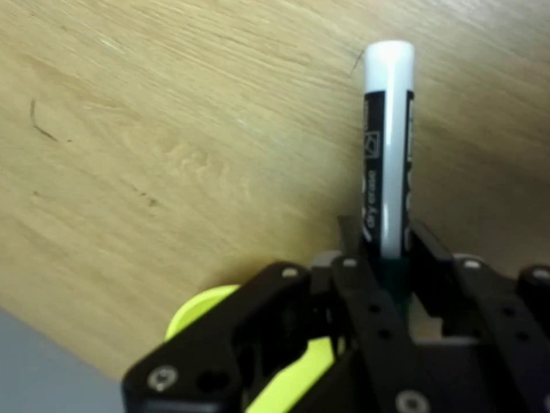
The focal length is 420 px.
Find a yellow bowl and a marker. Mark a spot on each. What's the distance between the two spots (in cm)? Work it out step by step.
Yellow bowl: at (295, 379), depth ~ 38.6 cm
Marker: at (389, 55), depth ~ 14.1 cm
Offset across the image ~ 21.2 cm
Depth offset = 38.6 - 14.1 = 24.5 cm
Straight-line distance = sqrt(offset across the image**2 + depth offset**2) = sqrt(21.2**2 + 24.5**2) = 32.4 cm
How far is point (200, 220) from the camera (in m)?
0.36
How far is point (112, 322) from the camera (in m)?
0.46
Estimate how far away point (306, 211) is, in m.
0.33
